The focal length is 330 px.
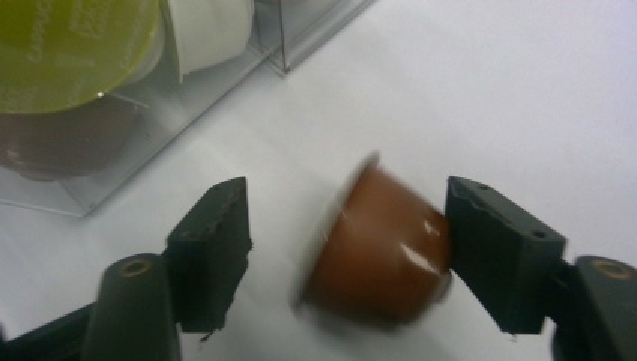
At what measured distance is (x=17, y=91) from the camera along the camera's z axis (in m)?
0.07

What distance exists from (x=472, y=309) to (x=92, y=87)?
0.14 meters

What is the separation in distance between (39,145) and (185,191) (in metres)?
0.05

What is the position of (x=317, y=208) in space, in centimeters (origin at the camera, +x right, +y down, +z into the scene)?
(0.0, 1.1, 13.2)

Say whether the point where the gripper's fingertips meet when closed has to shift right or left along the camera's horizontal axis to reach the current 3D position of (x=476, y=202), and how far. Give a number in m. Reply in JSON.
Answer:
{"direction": "right", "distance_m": 0.031}

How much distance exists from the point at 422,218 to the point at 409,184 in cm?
5.2

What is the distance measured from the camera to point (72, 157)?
0.338ft

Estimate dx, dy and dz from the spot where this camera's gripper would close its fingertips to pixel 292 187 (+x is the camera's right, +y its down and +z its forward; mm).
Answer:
(-19, -4, 22)

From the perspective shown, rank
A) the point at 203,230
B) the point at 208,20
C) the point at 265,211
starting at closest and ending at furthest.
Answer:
the point at 203,230
the point at 208,20
the point at 265,211

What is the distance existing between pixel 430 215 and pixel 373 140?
61 millimetres

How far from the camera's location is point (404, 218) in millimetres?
85

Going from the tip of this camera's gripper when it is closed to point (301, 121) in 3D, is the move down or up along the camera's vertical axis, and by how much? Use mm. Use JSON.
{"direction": "up", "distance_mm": 33}

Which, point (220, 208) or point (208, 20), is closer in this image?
point (220, 208)

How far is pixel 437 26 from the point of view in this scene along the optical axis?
0.17 metres

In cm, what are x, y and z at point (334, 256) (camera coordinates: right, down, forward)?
(0.5, 2.2, 9.4)

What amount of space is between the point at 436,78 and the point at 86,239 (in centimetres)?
16.4

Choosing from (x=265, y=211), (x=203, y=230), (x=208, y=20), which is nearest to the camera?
(x=203, y=230)

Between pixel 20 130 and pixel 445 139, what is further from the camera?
pixel 445 139

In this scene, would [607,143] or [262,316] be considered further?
[607,143]

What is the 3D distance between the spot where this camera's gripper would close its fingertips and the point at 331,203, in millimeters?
21

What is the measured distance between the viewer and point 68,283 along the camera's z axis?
0.12 m

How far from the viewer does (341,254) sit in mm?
93

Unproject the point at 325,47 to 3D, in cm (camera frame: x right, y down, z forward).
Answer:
(0.4, -6.4, 15.8)

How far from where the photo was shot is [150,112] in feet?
0.47

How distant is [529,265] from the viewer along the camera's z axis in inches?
2.58

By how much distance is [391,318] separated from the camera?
8.8 cm

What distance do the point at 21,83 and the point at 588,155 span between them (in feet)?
0.66
